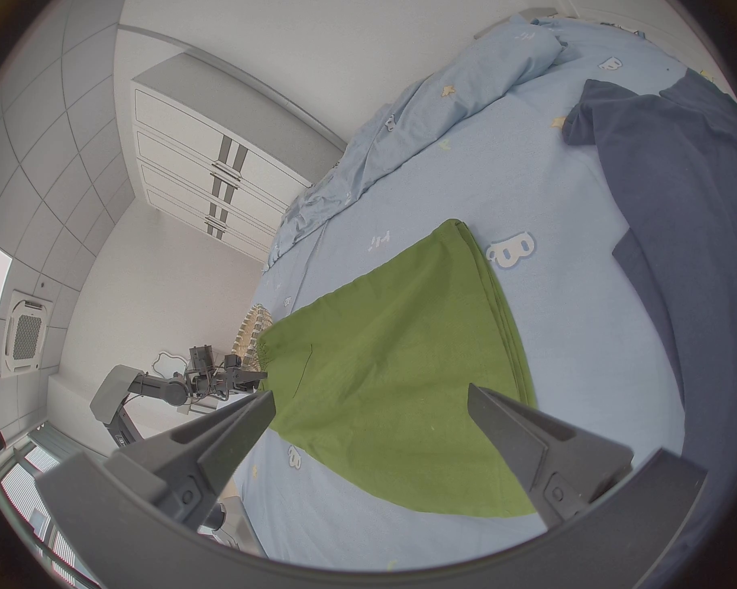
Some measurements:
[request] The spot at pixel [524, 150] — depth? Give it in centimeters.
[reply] 19.7 centimeters.
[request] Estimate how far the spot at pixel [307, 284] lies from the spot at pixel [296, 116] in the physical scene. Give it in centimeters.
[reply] My estimate is 148.6 centimeters.
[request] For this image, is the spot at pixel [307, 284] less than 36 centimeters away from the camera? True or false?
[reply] False.
